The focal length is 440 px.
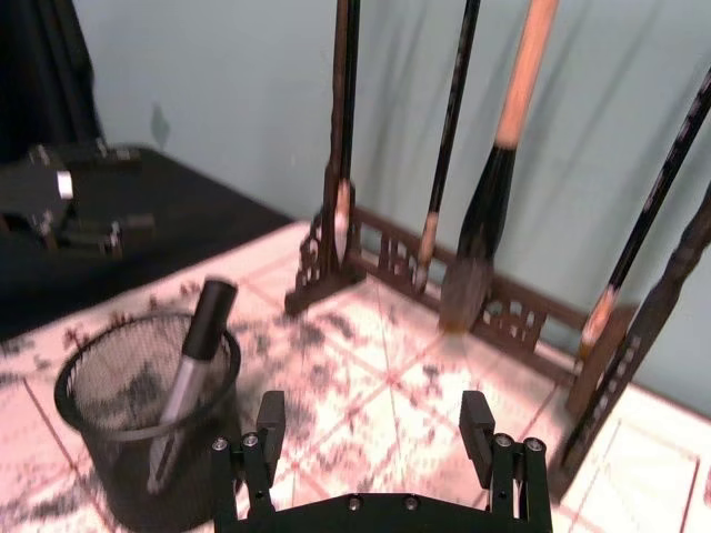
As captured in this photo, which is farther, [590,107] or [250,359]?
[250,359]

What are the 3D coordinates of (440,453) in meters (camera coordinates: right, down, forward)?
(0.061, 0.135, 0.315)

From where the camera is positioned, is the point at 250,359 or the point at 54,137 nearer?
the point at 250,359

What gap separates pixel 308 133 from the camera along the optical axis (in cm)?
53.4

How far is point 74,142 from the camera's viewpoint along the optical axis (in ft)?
2.881

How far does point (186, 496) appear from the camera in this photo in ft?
0.766

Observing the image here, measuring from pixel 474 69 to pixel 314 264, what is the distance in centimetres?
22.8

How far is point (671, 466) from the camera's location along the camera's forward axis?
12.44 inches

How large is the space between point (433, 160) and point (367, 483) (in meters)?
0.304

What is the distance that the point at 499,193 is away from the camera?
26.3 centimetres

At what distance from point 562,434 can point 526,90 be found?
25.9 centimetres

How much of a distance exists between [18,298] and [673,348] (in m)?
0.595

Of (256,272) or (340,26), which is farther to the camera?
(256,272)

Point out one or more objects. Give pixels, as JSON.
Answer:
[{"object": "black mesh cup", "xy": [134, 445]}]

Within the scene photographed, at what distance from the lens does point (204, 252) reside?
20.74 inches

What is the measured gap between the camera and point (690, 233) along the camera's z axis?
0.215 m

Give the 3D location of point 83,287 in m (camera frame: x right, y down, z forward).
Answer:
(-0.286, 0.020, 0.454)

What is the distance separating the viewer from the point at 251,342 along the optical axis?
40.1cm
